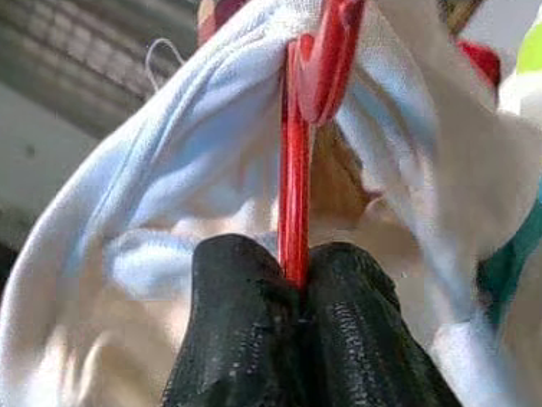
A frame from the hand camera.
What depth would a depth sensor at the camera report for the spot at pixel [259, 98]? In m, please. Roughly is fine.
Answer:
Along the camera's viewing axis, the spot at pixel [259, 98] is 0.11 meters out.
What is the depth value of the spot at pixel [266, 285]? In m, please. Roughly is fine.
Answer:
The spot at pixel [266, 285] lies at roughly 0.08 meters from the camera.
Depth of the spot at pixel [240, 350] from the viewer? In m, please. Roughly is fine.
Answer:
The depth of the spot at pixel [240, 350] is 0.06 meters.
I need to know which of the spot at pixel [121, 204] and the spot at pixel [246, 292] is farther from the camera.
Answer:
In terms of distance to the camera, between the spot at pixel [121, 204] and the spot at pixel [246, 292] the larger belongs to the spot at pixel [121, 204].
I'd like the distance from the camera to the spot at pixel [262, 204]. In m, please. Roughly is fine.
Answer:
The camera sees the spot at pixel [262, 204] at a depth of 0.14 meters.
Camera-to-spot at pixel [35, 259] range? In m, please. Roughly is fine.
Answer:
The camera sees the spot at pixel [35, 259] at a depth of 0.15 meters.
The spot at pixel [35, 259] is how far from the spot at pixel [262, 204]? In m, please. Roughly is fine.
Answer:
Measured point to point, the spot at pixel [262, 204] and the spot at pixel [35, 259] are 0.06 meters apart.
